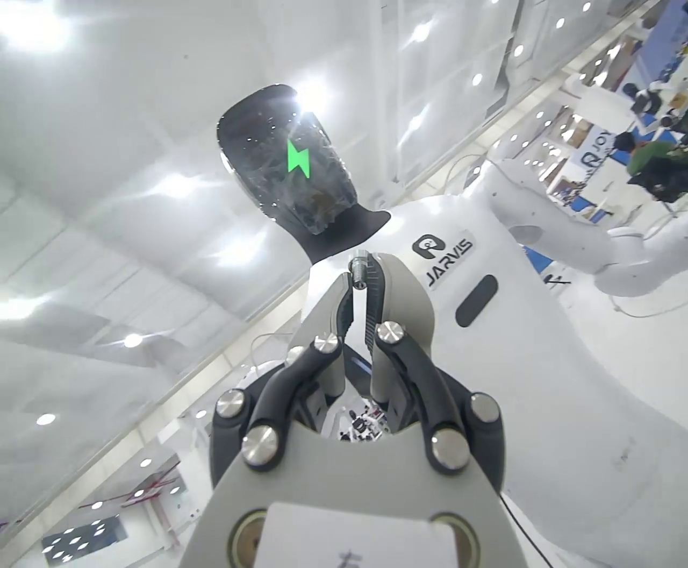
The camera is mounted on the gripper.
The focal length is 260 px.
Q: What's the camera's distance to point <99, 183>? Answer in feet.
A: 9.8
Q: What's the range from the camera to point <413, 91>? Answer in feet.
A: 13.7
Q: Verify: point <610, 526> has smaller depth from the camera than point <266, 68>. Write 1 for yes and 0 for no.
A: 1
